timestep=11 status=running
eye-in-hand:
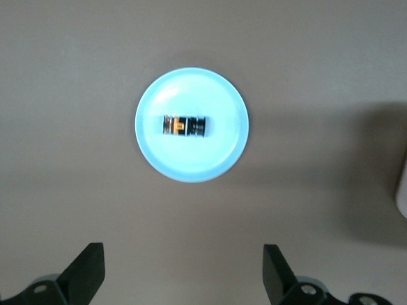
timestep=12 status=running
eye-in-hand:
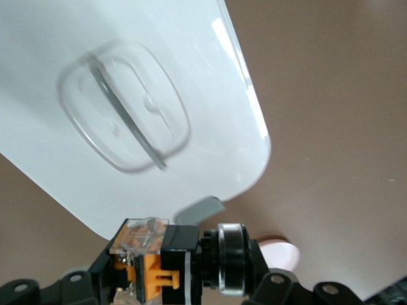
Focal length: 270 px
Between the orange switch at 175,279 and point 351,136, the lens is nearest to the orange switch at 175,279.
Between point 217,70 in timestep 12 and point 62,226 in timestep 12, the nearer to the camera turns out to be point 217,70 in timestep 12.
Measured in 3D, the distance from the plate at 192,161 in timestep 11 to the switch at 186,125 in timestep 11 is 7 cm.
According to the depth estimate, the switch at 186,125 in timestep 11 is 42 cm from the camera.
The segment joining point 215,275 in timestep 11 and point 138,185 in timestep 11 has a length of 23 cm.
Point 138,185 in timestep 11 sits 48 cm from the camera.
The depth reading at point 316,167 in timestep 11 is 47 cm.
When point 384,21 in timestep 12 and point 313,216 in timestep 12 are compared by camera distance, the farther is point 313,216 in timestep 12.
